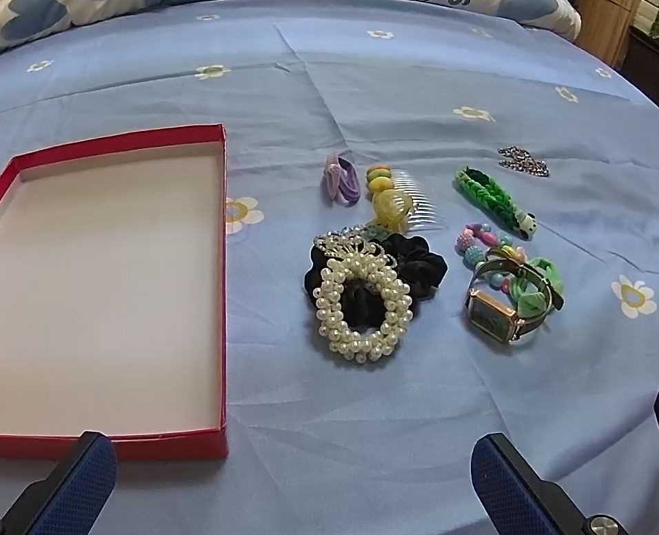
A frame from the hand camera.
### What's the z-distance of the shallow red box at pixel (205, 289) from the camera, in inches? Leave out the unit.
9.9

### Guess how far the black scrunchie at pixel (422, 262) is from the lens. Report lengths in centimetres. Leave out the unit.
26.0

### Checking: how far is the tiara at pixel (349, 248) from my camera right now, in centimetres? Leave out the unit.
25.5

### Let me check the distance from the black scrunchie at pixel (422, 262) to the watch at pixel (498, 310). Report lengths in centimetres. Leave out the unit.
5.5

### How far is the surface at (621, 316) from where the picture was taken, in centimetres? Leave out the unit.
26.6

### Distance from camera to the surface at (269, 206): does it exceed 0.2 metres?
yes

